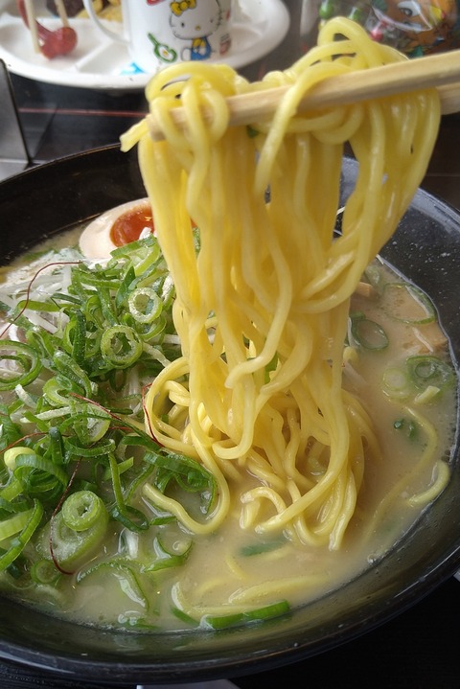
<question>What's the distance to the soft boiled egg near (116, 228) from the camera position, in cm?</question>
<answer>Maybe 40.6 centimeters.</answer>
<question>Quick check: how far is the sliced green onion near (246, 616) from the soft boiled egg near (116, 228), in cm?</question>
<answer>About 19.6 centimeters, straight-line.</answer>
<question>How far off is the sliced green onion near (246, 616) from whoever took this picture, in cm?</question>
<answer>Around 27.9 centimeters.</answer>
